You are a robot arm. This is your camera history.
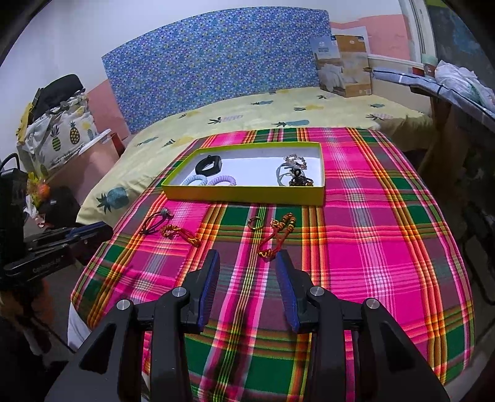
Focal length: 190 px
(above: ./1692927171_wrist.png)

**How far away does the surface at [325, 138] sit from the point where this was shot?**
0.420 m

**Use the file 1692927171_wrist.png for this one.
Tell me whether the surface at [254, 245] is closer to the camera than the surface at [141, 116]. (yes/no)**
yes

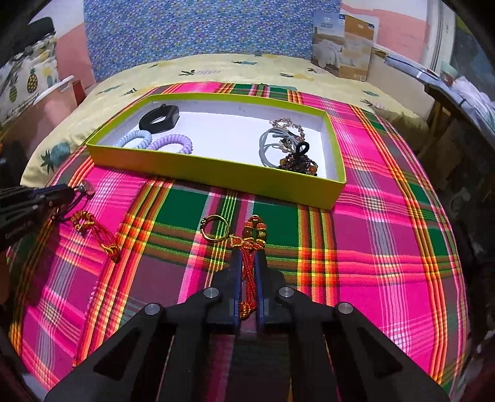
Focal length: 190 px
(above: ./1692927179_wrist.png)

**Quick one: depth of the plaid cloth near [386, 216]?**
0.157 m

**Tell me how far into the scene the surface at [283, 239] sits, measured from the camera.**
0.138 m

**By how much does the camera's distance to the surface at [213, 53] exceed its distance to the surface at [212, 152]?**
0.831 m

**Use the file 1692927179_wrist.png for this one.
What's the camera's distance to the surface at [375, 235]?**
0.143 m

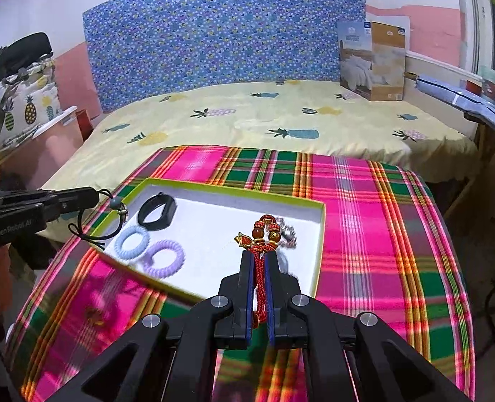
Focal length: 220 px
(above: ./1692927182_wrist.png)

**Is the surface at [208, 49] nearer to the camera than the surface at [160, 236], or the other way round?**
the surface at [160, 236]

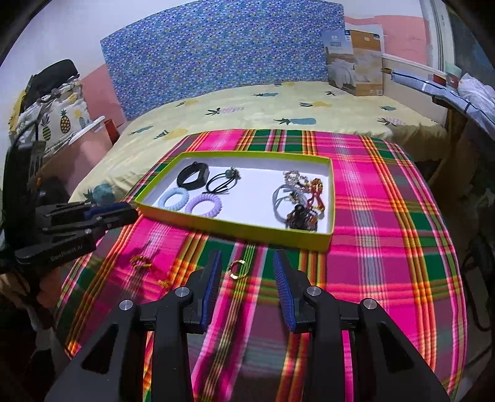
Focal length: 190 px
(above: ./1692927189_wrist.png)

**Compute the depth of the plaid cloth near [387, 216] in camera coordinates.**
0.212 m

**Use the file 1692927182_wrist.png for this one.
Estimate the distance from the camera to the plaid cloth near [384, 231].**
0.253 m

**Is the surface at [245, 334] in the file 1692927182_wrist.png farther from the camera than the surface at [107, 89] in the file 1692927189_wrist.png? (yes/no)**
no

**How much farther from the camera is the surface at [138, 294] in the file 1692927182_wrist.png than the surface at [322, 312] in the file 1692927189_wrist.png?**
0.146 m

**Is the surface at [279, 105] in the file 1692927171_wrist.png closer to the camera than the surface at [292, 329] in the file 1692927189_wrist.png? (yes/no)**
no

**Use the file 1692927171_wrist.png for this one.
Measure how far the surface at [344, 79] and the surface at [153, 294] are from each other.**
1.578 m

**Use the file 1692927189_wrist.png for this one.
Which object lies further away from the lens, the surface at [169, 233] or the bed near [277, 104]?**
the bed near [277, 104]

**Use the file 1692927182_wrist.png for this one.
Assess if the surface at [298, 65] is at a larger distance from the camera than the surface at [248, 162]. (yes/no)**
yes

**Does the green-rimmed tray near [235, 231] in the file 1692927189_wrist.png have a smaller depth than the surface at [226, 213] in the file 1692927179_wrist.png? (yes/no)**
no

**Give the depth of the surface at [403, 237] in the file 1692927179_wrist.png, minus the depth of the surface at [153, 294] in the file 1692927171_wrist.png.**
-0.052 m

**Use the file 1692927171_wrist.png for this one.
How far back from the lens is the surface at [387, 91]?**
0.928 m

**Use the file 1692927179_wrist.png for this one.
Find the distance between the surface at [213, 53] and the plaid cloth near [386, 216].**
1.468 m

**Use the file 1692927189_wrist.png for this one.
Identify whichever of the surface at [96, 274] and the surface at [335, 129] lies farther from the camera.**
the surface at [335, 129]

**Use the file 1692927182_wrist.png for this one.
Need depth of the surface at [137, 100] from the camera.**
1.248 m

